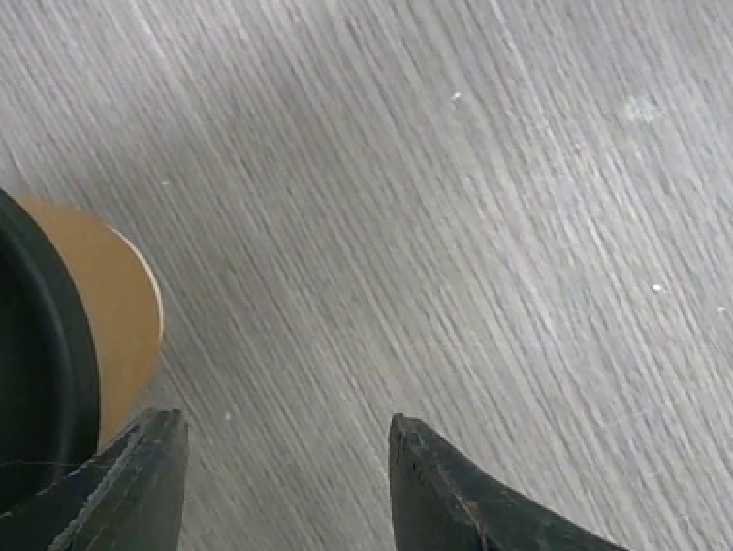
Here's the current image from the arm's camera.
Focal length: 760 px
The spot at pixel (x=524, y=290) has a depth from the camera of 21.8 cm.
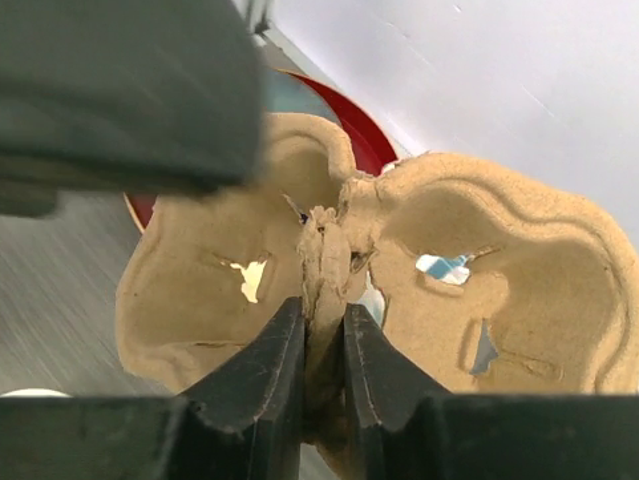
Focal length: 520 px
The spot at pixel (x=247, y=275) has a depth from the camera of 20.8 cm.
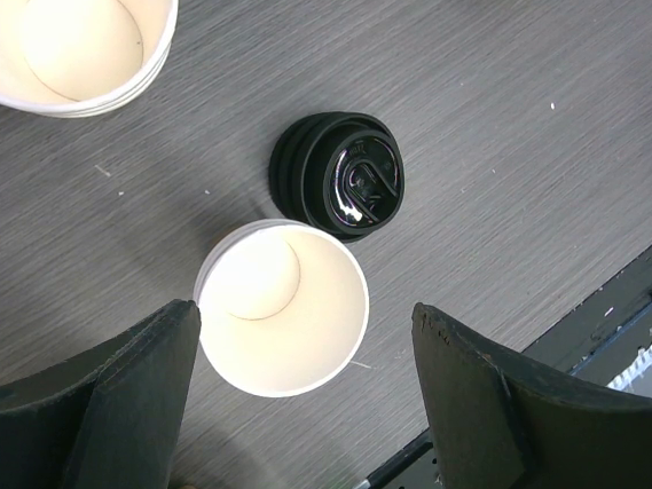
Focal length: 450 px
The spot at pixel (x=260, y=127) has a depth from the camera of 31.8 cm.
